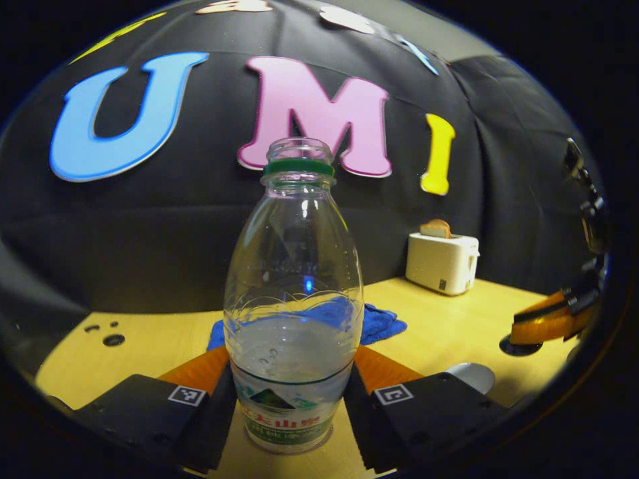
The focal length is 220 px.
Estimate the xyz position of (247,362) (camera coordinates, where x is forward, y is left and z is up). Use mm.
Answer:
(74, 29, -60)

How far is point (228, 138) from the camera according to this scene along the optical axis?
11.92 inches

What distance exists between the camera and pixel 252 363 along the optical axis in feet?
0.240

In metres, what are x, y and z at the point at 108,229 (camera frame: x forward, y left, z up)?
(0.240, 0.368, 0.023)

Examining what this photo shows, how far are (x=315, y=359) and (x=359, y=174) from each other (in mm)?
446

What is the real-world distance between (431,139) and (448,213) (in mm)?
312

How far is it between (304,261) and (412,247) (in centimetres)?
62.8

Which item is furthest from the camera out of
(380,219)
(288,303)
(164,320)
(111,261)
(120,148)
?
(380,219)

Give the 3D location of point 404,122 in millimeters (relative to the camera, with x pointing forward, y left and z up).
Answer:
(488, -253, 370)

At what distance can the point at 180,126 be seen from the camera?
9.92 inches

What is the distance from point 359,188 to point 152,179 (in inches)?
16.56

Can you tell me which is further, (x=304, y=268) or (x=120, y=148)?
(x=120, y=148)

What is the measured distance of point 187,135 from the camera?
0.871 ft

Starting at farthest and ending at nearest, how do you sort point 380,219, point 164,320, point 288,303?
point 380,219 > point 164,320 > point 288,303

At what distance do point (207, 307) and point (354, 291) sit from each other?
1.387 ft

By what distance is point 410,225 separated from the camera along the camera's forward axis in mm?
616

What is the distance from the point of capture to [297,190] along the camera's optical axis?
0.286 ft

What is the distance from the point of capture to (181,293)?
0.357m

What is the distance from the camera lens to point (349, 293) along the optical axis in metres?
0.086

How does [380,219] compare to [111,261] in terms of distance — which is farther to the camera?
[380,219]

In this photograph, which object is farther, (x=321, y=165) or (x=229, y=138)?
(x=229, y=138)

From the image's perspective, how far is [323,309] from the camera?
0.260 feet

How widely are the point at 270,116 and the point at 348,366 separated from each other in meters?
0.410
